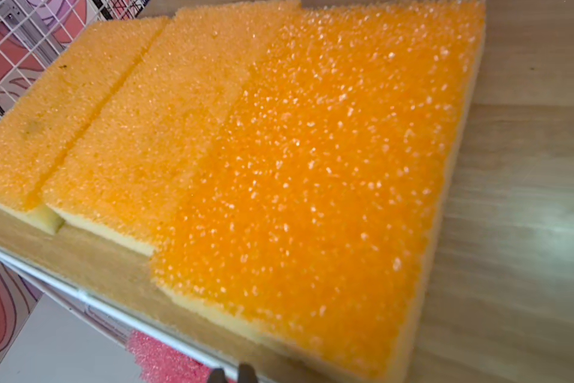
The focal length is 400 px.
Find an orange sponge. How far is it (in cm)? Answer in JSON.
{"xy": [298, 247], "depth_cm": 10.3}
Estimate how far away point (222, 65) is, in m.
0.17
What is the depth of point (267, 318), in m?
0.10
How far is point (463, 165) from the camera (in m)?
0.12
